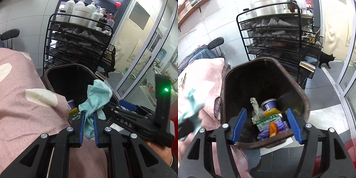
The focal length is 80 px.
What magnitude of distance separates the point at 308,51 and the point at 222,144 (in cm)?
47.1

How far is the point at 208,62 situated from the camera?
31.2cm

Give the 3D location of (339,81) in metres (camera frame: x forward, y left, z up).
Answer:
(0.768, -0.907, 0.091)

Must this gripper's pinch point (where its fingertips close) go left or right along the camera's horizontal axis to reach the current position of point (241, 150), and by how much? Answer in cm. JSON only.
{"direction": "left", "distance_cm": 5.6}

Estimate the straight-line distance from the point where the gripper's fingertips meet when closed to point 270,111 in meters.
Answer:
0.291

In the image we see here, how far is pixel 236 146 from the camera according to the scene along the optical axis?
12.5 cm

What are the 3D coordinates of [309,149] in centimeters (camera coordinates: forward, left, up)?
(4.5, -3.2, -4.5)

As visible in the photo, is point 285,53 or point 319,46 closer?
point 319,46

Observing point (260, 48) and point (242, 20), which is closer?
point (260, 48)

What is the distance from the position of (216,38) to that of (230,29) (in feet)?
0.910

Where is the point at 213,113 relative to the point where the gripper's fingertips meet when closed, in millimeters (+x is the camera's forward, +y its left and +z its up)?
(15, 113, -16)

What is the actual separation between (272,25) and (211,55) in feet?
3.641

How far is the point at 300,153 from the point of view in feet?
1.705

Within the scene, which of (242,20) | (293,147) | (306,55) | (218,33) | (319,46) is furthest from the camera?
(218,33)

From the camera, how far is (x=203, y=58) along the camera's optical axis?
84.7 centimetres

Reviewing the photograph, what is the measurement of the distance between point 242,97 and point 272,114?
6.60 inches

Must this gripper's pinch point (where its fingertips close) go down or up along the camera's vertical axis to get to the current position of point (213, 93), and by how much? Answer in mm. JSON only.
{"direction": "up", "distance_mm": 23}

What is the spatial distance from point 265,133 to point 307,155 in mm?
346

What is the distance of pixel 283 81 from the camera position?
0.272 meters

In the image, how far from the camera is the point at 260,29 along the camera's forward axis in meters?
0.438

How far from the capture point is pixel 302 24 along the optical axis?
287 mm

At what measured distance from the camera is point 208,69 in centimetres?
27.2

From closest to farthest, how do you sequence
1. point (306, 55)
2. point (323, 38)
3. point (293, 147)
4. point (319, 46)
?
point (319, 46) < point (306, 55) < point (323, 38) < point (293, 147)

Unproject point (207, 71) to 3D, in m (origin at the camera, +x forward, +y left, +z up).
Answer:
(0.256, 0.226, 0.066)

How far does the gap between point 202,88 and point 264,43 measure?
50.7cm

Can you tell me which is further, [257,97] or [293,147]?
[293,147]

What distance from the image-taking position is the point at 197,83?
0.197m
